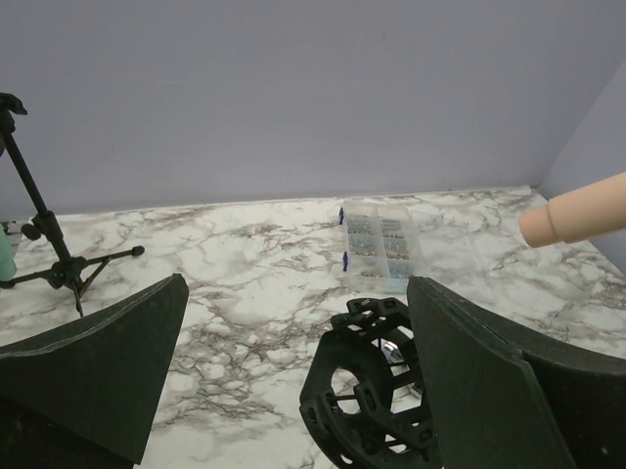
Q1. In the actual world, point (x=57, y=273) is how far from point (x=223, y=354)?
A1. ~25.0 centimetres

Q2. Say whether point (x=57, y=273) is located less than 20 centimetres from the camera that shot this.
A2. no

Q3. How far does point (x=100, y=206) lie from the point of view of this shot?
A3. ~70.0 centimetres

Q4. Say which is more distant from the camera: point (x=57, y=62) or point (x=508, y=66).
A4. point (x=508, y=66)

